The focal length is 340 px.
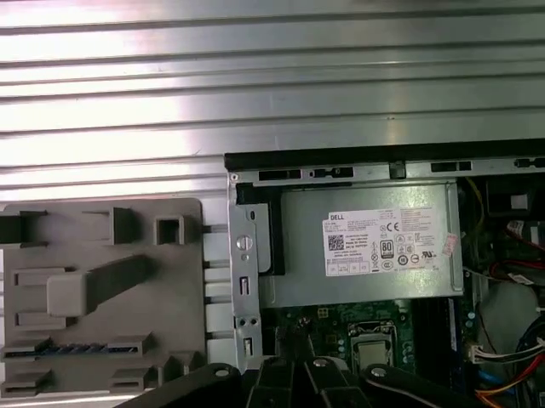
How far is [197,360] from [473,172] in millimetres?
323

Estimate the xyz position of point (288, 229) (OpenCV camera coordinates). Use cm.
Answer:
(1.1, 1.4, 22.3)

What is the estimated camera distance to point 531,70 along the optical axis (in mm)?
389

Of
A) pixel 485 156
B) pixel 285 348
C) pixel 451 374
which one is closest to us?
pixel 285 348

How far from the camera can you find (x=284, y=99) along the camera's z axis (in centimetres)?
38.4

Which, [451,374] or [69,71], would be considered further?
[69,71]

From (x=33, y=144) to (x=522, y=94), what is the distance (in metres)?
0.565

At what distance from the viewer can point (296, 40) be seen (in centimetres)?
38.6

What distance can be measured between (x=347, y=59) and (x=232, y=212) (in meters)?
0.272

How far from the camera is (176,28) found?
1.262ft

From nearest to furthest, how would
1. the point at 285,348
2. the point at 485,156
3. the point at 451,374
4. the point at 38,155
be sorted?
the point at 285,348 < the point at 485,156 < the point at 451,374 < the point at 38,155

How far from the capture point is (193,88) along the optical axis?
1.254 ft

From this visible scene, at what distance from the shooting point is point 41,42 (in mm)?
382

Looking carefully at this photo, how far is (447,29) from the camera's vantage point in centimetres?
38.9

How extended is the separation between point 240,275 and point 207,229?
17.9cm

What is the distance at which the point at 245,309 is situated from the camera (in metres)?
0.209

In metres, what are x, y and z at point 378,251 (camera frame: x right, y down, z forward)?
(0.071, 0.028, 0.225)

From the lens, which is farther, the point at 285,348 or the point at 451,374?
the point at 451,374

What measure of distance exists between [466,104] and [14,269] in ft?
1.782

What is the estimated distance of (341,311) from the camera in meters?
0.363

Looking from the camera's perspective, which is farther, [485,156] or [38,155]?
[38,155]

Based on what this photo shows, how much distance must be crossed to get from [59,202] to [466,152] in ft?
1.292

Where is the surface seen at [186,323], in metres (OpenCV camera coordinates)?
(-0.094, 0.127, 0.371)
